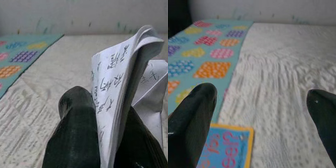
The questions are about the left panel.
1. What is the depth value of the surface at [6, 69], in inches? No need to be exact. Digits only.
37
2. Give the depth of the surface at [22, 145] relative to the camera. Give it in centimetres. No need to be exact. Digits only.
51
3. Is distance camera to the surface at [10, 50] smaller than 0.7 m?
no
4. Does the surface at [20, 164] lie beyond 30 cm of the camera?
yes
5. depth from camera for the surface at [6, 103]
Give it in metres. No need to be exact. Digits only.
0.69
